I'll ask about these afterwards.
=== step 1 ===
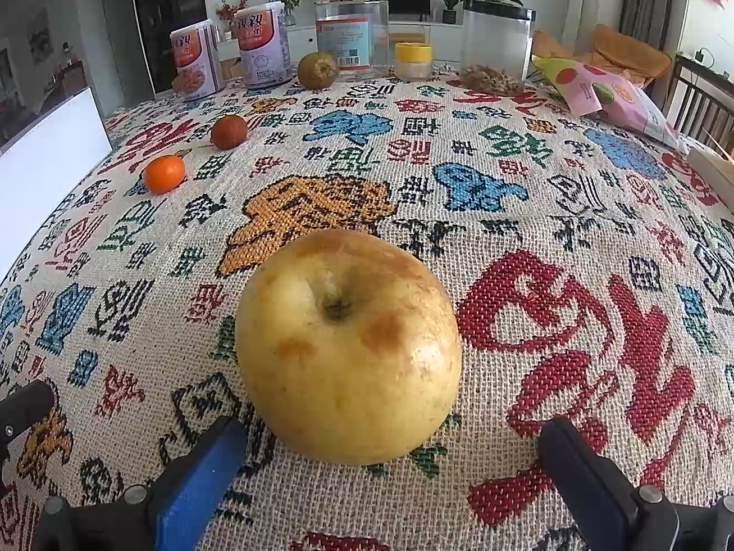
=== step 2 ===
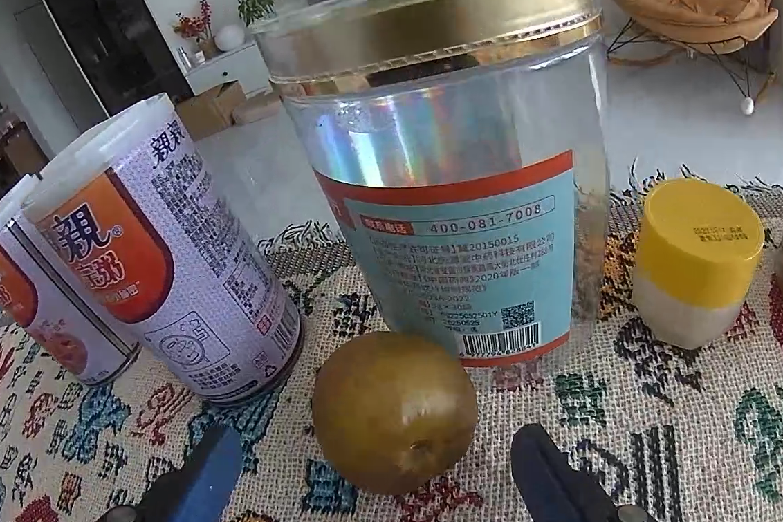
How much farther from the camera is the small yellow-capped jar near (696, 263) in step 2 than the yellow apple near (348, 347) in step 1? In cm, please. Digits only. 2.5
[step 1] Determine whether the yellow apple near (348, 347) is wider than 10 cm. nope
